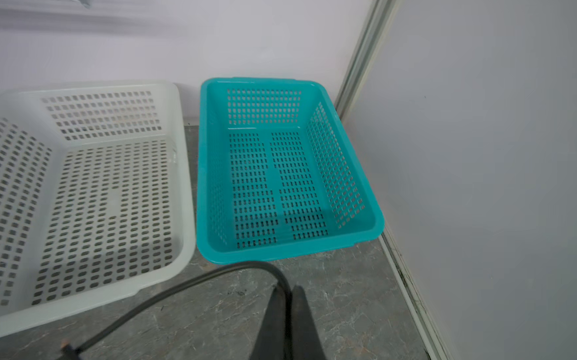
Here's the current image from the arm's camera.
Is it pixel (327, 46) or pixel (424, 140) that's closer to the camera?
pixel (424, 140)
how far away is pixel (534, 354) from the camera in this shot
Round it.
28 centimetres
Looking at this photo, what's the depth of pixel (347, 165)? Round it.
39 centimetres
